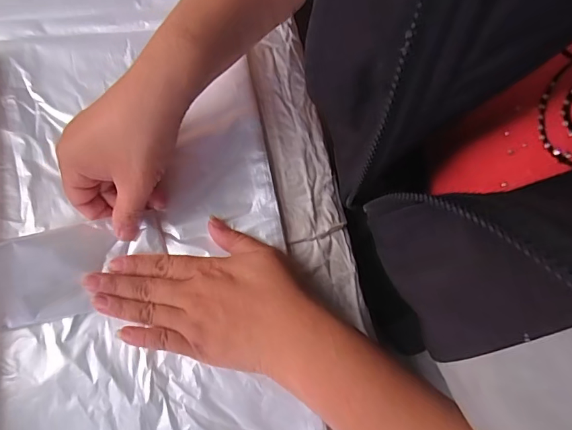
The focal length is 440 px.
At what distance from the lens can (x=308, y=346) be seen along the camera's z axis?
0.258 meters

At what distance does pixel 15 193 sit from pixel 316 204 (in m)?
0.225

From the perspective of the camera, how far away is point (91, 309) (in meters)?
0.295

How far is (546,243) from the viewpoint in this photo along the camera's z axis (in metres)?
0.143

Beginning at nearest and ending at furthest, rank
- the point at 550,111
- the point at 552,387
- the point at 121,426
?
the point at 552,387
the point at 550,111
the point at 121,426

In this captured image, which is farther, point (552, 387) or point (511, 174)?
point (511, 174)

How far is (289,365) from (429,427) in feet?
0.257

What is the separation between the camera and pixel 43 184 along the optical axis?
0.311 meters

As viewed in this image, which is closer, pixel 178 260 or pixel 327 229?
pixel 178 260

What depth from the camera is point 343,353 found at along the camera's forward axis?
254 millimetres

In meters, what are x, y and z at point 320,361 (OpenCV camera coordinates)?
(0.018, 0.083, 0.254)

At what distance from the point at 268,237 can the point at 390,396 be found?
132mm

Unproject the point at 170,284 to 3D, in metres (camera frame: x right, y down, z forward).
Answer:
(-0.079, 0.047, 0.292)

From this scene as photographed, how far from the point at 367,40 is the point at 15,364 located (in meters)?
0.290

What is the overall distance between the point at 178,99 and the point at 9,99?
15.8cm

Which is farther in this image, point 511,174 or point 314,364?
point 314,364

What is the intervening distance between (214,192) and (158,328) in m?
0.107

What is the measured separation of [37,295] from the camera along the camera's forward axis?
283mm

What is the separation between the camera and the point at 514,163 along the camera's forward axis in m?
0.218

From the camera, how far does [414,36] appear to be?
17.4 cm

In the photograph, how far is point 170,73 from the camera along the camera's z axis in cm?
25.5

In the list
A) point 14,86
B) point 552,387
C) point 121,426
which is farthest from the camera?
point 14,86

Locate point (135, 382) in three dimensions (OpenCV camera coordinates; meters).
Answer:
(-0.102, 0.113, 0.289)
